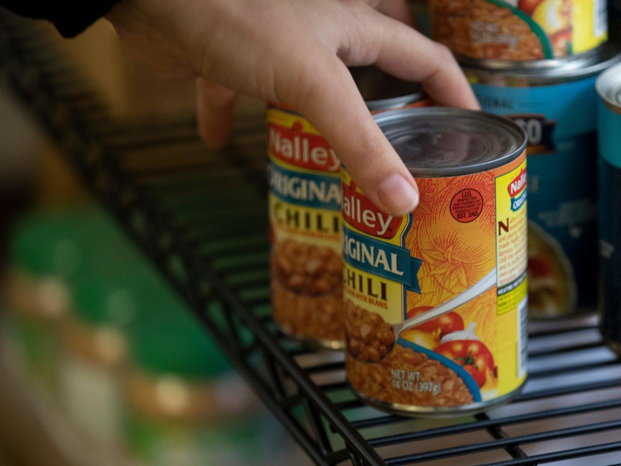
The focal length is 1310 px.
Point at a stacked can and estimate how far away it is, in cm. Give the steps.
Position in the image: (314, 213)
Edge pixels: (292, 335), (351, 69)
Apparent size = sqrt((351 - 292)^2 + (335 - 69)^2) = 272 px
Actual size ≈ 12.6 cm
Distance = focal length * actual size / apparent size = 1310 * 12.6 / 272 = 60.7 cm
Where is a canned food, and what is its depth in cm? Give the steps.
Position in the image: (441, 269)
Edge pixels: (423, 413), (458, 110)
Apparent size = sqrt((458 - 423)^2 + (413 - 110)^2) = 305 px
Actual size ≈ 12.5 cm
Distance = focal length * actual size / apparent size = 1310 * 12.5 / 305 = 53.7 cm
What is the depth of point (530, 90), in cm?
58.8
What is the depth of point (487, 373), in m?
0.548
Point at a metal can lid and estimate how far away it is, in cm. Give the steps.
Position in the image: (451, 140)
Edge pixels: (384, 134), (525, 146)
Apparent size = sqrt((525 - 384)^2 + (146 - 134)^2) = 142 px
Actual size ≈ 6.0 cm
Distance = focal length * actual size / apparent size = 1310 * 6.0 / 142 = 55.4 cm
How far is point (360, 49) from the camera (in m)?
0.561
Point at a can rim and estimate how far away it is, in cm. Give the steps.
Position in the image: (467, 115)
Edge pixels: (374, 119), (523, 150)
Apparent size = sqrt((523 - 374)^2 + (150 - 119)^2) = 152 px
Actual size ≈ 6.5 cm
Distance = focal length * actual size / apparent size = 1310 * 6.5 / 152 = 56.0 cm
